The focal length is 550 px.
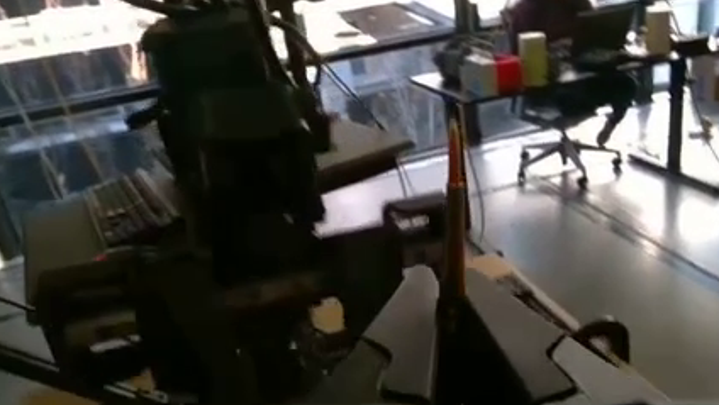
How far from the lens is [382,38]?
362.0 centimetres

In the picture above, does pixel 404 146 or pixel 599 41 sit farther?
pixel 599 41

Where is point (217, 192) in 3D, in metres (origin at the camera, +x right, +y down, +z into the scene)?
(-0.060, -0.004, 0.239)

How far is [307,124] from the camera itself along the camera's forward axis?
23.8 cm

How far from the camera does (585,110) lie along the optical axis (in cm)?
298.2

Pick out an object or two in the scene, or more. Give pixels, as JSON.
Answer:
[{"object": "paintbrush", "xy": [451, 246]}]

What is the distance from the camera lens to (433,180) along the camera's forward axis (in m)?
3.435

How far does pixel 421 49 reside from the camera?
360.6 cm

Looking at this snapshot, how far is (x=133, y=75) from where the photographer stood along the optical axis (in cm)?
338.2

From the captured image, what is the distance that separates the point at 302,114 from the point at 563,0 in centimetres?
326.5

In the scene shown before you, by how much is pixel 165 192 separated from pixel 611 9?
2.438 metres

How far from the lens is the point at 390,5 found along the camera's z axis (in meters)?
3.570

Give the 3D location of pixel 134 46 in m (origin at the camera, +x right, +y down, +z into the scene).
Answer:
(-1.321, -0.924, 3.329)

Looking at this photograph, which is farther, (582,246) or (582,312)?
(582,246)

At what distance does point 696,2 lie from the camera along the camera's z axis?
421.5cm

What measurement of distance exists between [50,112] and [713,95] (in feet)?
15.043

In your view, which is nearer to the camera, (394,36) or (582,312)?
(582,312)

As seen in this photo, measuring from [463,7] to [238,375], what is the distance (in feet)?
12.400
